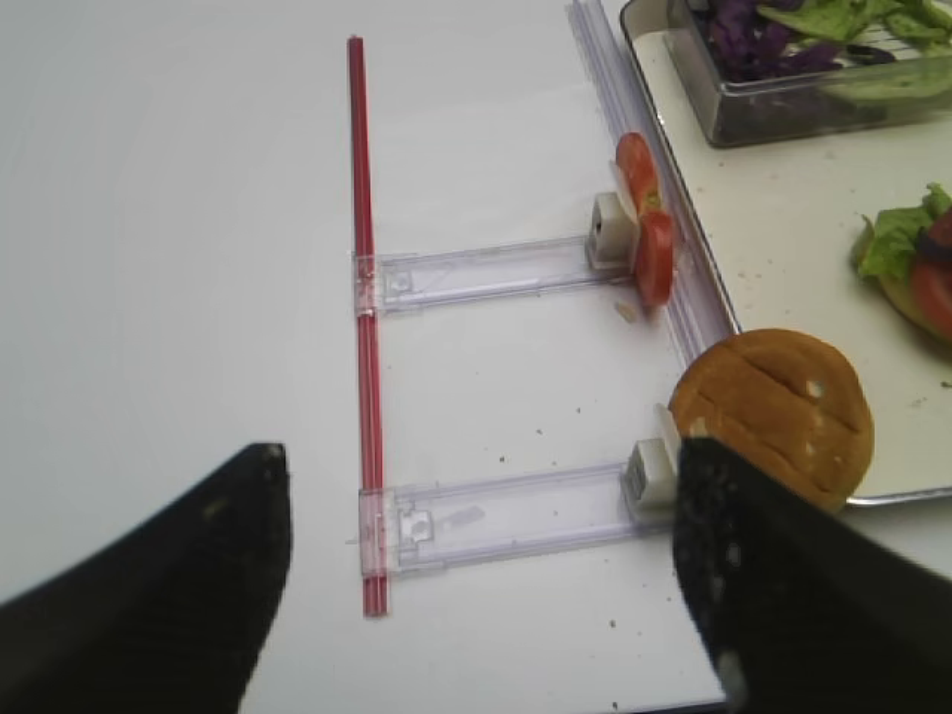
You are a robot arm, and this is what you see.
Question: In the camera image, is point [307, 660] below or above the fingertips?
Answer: Below.

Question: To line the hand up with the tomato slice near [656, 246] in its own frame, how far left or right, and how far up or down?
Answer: 86 millimetres right / 22 millimetres down.

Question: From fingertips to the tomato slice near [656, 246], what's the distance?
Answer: Around 248 millimetres.

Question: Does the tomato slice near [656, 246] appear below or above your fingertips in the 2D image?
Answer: Above.

